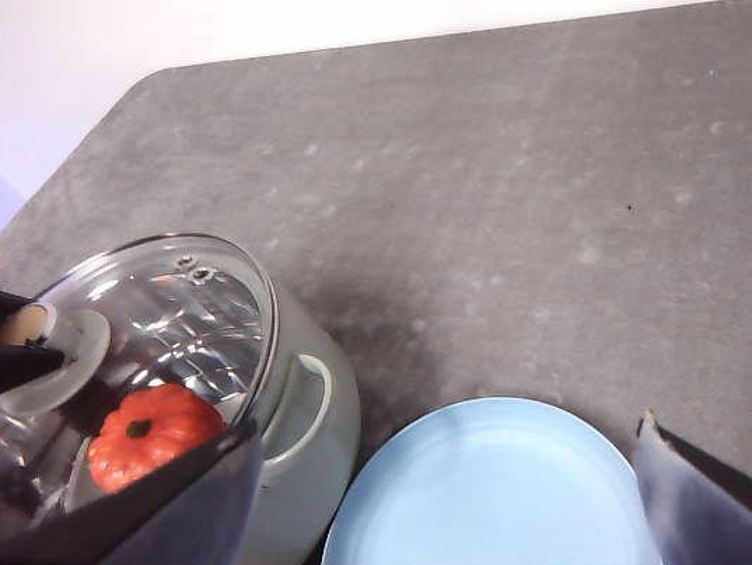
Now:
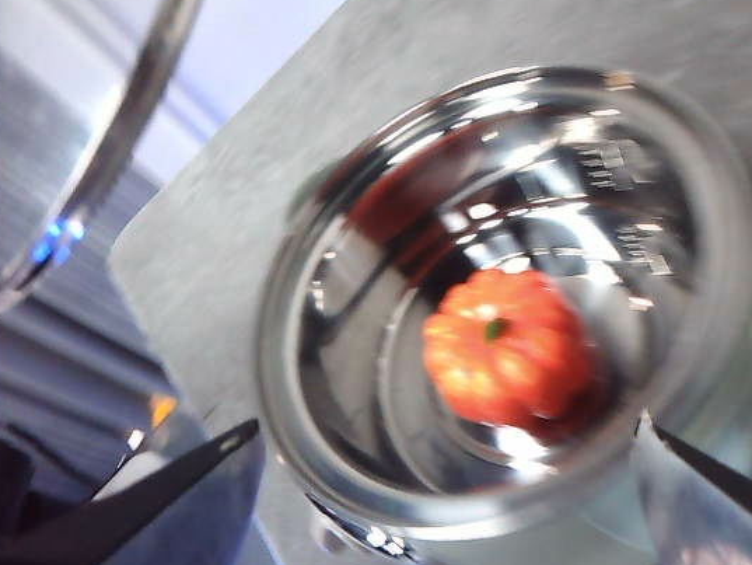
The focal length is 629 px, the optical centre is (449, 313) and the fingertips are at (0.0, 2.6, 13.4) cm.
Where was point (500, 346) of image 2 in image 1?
[146, 439]
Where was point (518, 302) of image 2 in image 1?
[156, 405]
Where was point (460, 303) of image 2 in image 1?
[112, 423]
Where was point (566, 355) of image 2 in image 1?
[198, 428]
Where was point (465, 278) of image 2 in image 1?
[117, 407]
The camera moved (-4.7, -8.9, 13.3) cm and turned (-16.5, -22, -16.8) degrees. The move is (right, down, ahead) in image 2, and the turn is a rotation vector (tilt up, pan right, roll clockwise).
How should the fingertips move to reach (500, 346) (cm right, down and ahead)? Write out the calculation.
Match in image 1: (146, 439)
Lens distortion: small
With the camera's turn undone = (146, 439) rotated by (16.5, 22, 16.8) degrees = (411, 203)
Parallax in y = 203 − 346 = -143 px
Pixels from centre = 203 − 313 = -110 px
Depth = (focal length × move down − pixels from centre × move ahead) ÷ parallax = (629 × (-8.9) − (-110) × 13.3) ÷ (-143) = (-5598.1 − (-1463)) ÷ (-143) = -4135.1 ÷ (-143) = 28.9 cm
Right of the camera = (x − centre x) × depth ÷ focal length = (500 − 449) × 28.9 ÷ 629 = 2.3 cm
Down from the camera = (y − centre y) × depth ÷ focal length = (346 − 313) × 28.9 ÷ 629 = 1.5 cm
Offset = (right, down, depth) − fingertips = (2.3, 1.5, 28.9) − (0.0, 2.6, 13.4) = (2.3, -1.1, 15.5) cm
Between the fingers? no
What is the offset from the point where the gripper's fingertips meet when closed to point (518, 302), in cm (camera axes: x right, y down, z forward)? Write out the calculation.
Match in image 1: (156, 405)
Lens distortion: small
With the camera's turn undone = (156, 405) rotated by (16.5, 22, 16.8) degrees = (426, 175)
Parallax in y = 175 − 302 = -127 px
Pixels from centre = 175 − 313 = -138 px
Depth = (focal length × move down − pixels from centre × move ahead) ÷ parallax = (629 × (-8.9) − (-138) × 13.3) ÷ (-127) = (-5598.1 − (-1835.4)) ÷ (-127) = -3762.7 ÷ (-127) = 29.6 cm
Right of the camera = (x − centre x) × depth ÷ focal length = (518 − 449) × 29.6 ÷ 629 = 3.2 cm
Down from the camera = (y − centre y) × depth ÷ focal length = (302 − 313) × 29.6 ÷ 629 = -0.5 cm
Offset = (right, down, depth) − fingertips = (3.2, -0.5, 29.6) − (0.0, 2.6, 13.4) = (3.2, -3.1, 16.2) cm
Between the fingers? no
